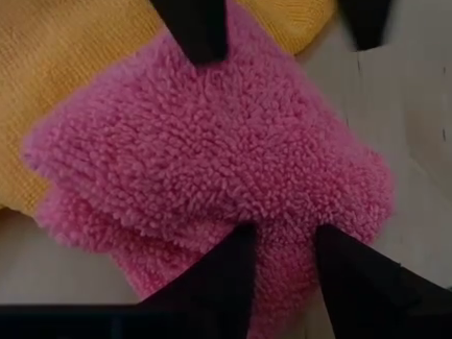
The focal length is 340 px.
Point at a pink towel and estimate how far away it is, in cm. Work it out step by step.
Pixel: (181, 150)
Edge pixels: (100, 75), (315, 289)
Span in pixels = √((315 − 100)² + (289 − 75)²) = 303 px
True span ≈ 9.2 cm
Distance from the camera = focal length × true span ÷ span in pixels = 340 × 9.2 ÷ 303 = 10.3 cm
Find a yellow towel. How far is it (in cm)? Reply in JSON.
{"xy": [19, 46], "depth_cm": 12.2}
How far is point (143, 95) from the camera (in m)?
0.093
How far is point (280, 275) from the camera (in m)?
0.105
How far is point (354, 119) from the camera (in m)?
0.148
